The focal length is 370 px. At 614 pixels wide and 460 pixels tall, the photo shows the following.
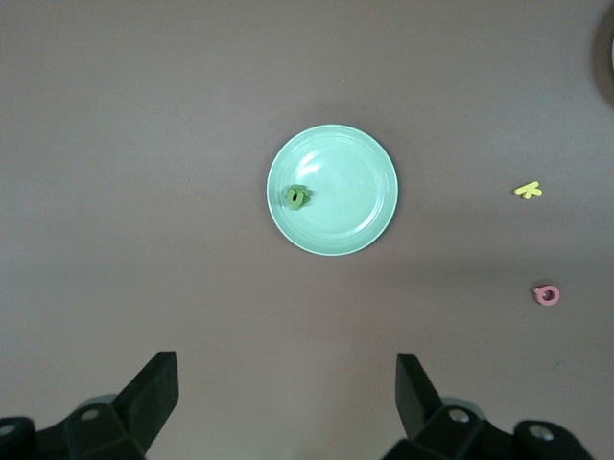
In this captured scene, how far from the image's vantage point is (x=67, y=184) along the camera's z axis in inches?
24.99

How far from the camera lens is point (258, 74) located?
574 mm

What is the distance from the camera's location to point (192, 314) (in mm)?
650

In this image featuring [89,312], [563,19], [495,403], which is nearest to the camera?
[563,19]

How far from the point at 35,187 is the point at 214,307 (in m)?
0.375

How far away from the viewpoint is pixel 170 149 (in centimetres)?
60.7

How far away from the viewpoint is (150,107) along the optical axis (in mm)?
599

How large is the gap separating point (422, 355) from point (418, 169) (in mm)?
307

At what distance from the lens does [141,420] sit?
0.119 metres

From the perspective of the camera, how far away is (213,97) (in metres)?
0.586

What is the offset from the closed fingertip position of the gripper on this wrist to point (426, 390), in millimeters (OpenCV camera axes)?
(48, -12, -45)

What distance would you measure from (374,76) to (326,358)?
465 mm

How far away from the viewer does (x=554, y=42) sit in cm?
52.5

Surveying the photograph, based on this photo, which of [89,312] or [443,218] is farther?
[89,312]

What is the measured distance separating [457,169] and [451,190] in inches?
1.29

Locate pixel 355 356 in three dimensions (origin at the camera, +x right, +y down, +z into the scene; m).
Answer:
(0.077, 0.208, 0.632)

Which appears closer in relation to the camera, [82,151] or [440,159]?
[440,159]

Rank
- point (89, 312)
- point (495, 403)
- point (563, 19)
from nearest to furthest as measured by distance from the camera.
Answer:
point (563, 19) < point (495, 403) < point (89, 312)

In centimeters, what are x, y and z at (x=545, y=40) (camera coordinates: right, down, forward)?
(33.6, -27.6, 52.6)

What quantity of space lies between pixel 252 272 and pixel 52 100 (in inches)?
17.35

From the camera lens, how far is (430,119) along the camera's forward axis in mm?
558

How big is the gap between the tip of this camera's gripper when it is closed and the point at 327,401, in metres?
0.540

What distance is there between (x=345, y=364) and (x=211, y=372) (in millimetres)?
241

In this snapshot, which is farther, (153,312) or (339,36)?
(153,312)

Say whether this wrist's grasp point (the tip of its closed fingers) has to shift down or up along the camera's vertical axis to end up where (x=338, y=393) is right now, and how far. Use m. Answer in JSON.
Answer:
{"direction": "down", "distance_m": 0.216}

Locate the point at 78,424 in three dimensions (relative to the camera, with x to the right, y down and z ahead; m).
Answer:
(-0.063, 0.052, 0.100)

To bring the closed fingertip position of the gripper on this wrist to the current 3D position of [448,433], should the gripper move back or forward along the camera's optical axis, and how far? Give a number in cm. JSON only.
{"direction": "back", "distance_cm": 6.7}
